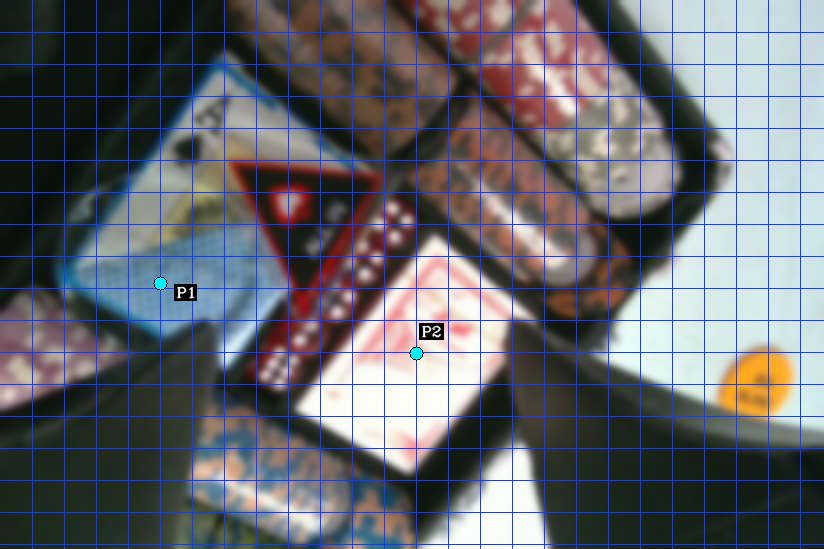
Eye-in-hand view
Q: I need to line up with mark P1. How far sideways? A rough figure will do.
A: left 7 cm
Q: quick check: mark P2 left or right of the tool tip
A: right
